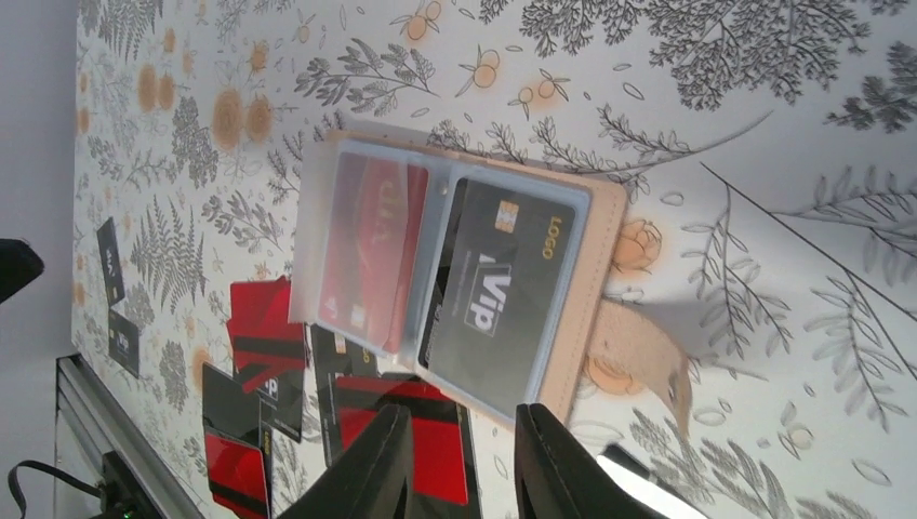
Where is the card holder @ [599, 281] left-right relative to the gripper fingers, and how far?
I'd say 4.5 cm right.

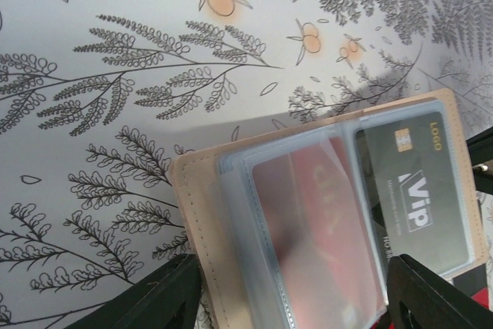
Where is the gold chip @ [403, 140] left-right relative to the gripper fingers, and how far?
I'd say 5.5 cm right.

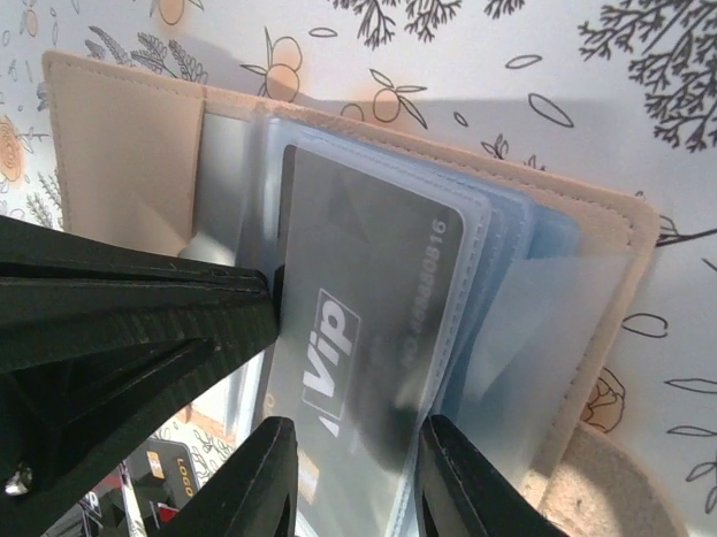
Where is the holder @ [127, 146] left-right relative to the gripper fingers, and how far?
I'd say 7.0 cm left.

